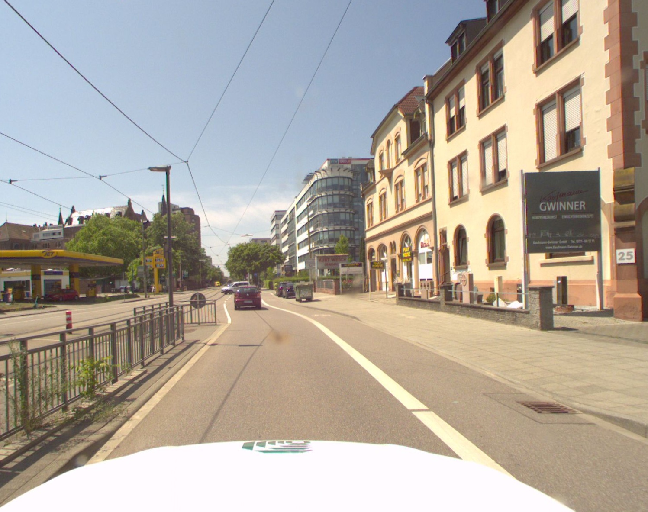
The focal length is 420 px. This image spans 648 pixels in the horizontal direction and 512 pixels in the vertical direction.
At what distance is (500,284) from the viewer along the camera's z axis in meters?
16.2

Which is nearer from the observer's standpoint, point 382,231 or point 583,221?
point 583,221

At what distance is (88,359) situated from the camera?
488cm

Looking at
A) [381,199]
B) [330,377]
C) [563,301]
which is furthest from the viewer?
[381,199]

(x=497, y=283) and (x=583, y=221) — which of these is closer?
(x=583, y=221)

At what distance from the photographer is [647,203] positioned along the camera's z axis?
1271cm

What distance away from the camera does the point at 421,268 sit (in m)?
27.4

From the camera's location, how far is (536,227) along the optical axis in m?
12.5

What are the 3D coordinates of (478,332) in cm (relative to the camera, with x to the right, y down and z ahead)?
(388, 195, 1124)

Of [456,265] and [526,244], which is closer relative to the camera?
[526,244]

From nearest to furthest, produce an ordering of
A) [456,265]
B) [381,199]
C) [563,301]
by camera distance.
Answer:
[563,301] → [456,265] → [381,199]

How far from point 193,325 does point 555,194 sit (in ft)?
39.5

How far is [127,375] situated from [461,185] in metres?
19.2

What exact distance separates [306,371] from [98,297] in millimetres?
47274

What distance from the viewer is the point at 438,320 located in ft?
47.3

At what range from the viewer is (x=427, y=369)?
721 centimetres

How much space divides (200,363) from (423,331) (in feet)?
22.8

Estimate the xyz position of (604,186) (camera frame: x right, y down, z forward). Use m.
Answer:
(7.89, -1.91, 13.31)

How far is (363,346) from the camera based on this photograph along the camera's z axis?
9544 mm

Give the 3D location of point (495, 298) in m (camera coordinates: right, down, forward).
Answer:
(5.71, 1.48, 15.10)

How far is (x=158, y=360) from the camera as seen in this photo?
7650mm

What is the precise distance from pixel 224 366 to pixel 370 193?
32422mm

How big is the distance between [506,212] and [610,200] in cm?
503
